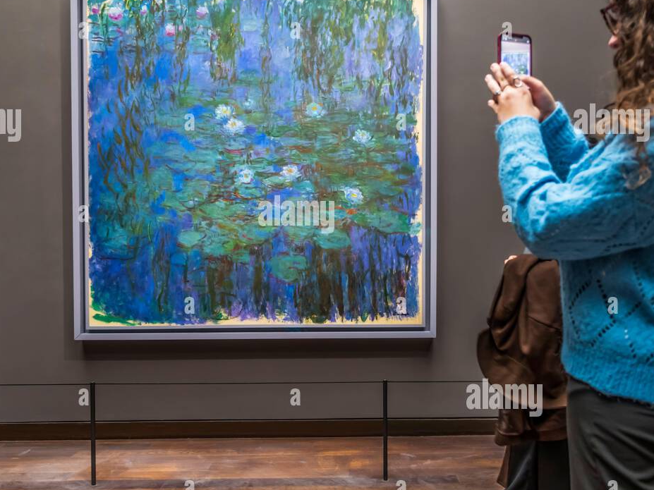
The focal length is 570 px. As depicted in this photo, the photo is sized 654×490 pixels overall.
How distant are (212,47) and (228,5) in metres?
0.30

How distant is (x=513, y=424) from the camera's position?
2409mm

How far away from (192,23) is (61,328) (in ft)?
7.49

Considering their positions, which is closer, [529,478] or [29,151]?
[529,478]

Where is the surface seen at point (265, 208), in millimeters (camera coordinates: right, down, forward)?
(-425, -252, 3870)

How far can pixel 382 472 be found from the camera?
341 centimetres

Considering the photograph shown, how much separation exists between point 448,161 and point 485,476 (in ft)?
6.85

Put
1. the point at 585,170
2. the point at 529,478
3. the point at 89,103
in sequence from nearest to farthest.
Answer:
1. the point at 585,170
2. the point at 529,478
3. the point at 89,103

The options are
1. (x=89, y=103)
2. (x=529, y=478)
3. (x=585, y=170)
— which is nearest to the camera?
(x=585, y=170)

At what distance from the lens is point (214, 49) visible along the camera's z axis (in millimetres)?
3792

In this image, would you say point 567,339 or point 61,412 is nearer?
point 567,339

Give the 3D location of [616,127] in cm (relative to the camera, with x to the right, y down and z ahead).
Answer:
(55, -22, 111)

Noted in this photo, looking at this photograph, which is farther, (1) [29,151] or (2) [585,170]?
(1) [29,151]

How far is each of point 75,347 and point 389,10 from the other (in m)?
3.18

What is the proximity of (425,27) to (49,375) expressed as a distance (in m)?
3.55

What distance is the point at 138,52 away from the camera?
375 centimetres

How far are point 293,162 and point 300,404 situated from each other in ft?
5.55

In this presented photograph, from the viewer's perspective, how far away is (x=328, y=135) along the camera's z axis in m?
3.89

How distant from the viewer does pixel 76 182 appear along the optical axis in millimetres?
3712

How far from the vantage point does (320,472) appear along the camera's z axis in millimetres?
3389

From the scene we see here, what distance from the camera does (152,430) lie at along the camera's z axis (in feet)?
12.8

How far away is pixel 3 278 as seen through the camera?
3801 millimetres

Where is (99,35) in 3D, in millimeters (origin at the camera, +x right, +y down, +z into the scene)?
(-1532, -1407, 3724)
